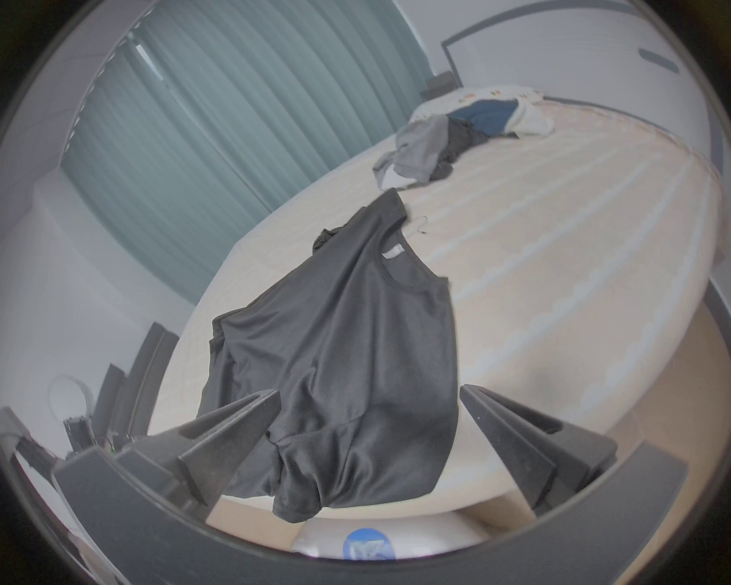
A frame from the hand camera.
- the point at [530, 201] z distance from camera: 218 millimeters.
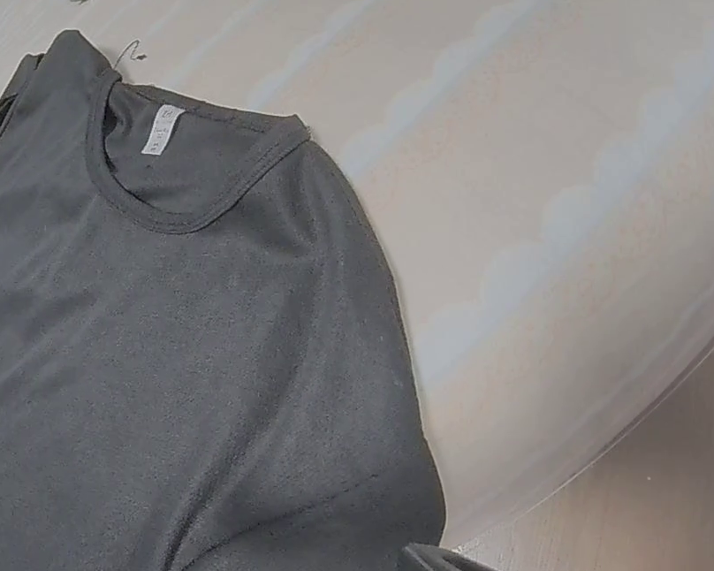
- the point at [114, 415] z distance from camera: 164 millimeters.
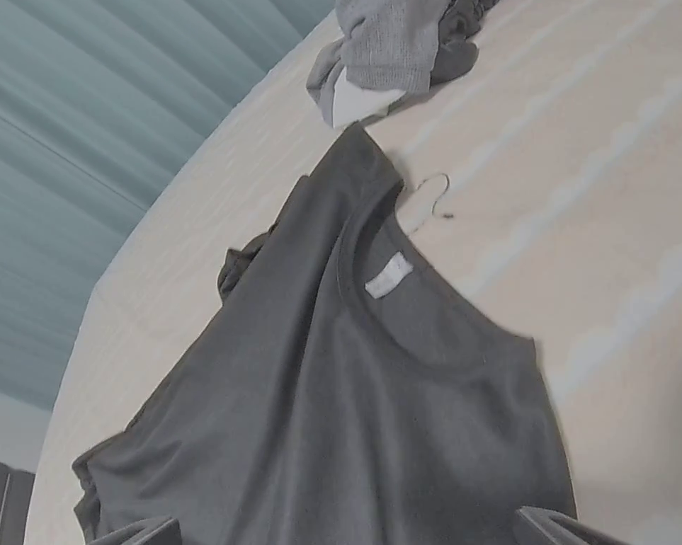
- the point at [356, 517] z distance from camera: 152 millimeters.
